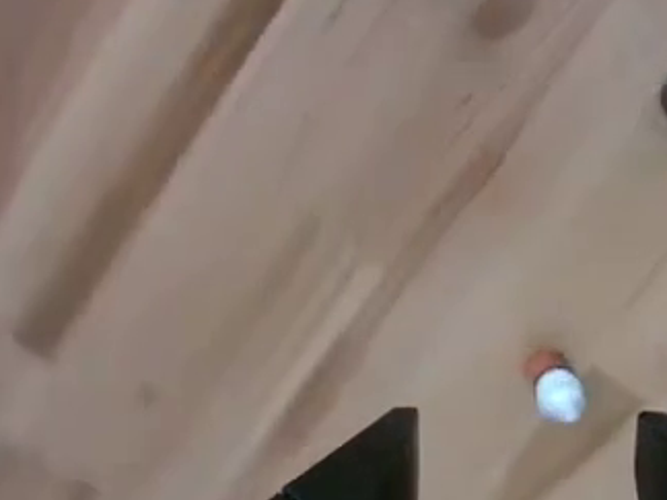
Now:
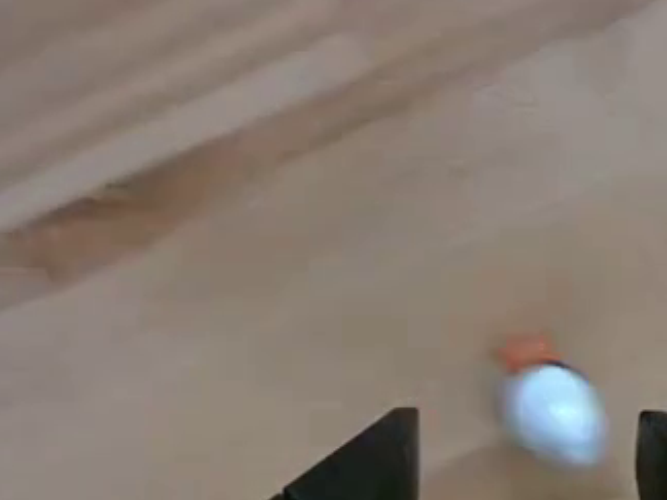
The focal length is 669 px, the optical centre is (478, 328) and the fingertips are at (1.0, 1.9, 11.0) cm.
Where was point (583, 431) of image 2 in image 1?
[571, 404]
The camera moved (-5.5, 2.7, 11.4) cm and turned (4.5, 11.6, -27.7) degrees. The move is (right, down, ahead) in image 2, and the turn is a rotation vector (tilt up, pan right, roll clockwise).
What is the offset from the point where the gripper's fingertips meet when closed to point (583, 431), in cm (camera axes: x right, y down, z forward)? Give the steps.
In image 1: (571, 404)
Lens distortion: small
With the camera's turn undone = (571, 404) rotated by (-4.5, -11.6, 27.7) degrees = (381, 458)
Parallax in x = 381 - 583 = -202 px
Pixels from centre = 381 - 478 = -97 px
Depth = (focal length × move right - pixels from centre × move ahead) / parallax = (669 × (-5.5) - (-97) × 11.4) / (-202) = (-3679.5 - (-1105.8)) / (-202) = -2573.7 / (-202) = 12.7 cm
Right of the camera = (x - centre x) × depth / focal length = (583 - 478) × 12.7 / 669 = 2.0 cm
Down from the camera = (y - centre y) × depth / focal length = (431 - 328) × 12.7 / 669 = 2.0 cm
Offset = (right, down, depth) - fingertips = (2.0, 2.0, 12.7) - (1.0, 1.9, 11.0) = (1.0, 0.1, 1.7) cm
Is that point where the fingertips would close? no
